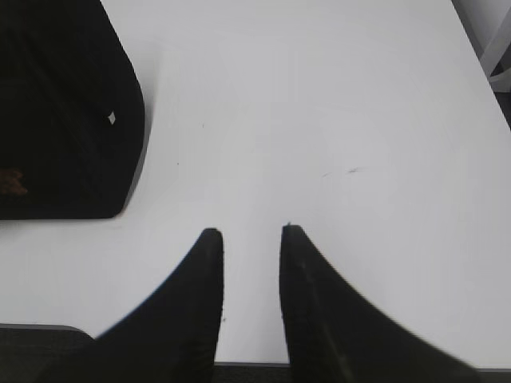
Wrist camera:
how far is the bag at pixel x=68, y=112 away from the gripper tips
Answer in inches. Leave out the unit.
9.0
